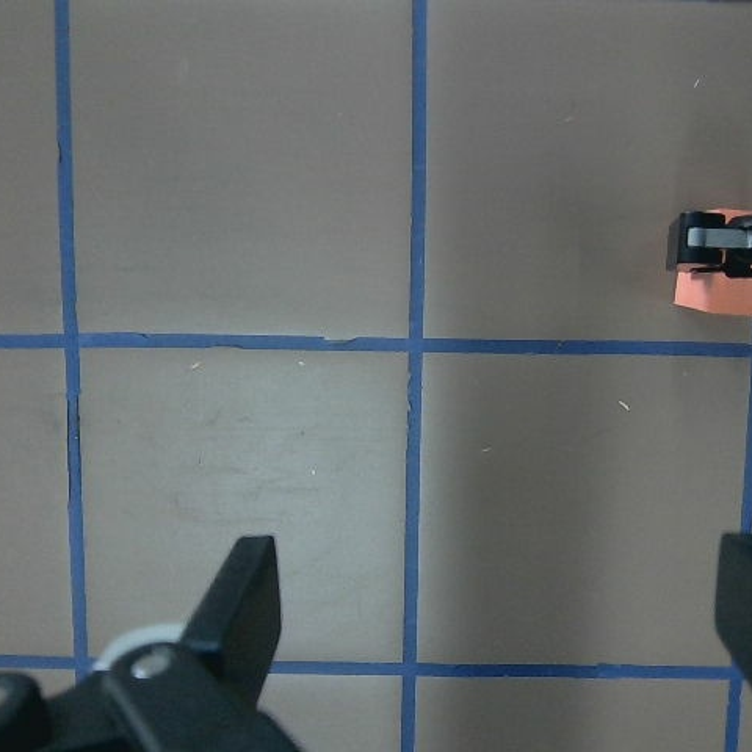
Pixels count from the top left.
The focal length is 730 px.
Lining my fingers up with the orange block takes a sideways move of 15cm right.
The range from the camera to the orange block is 47cm.
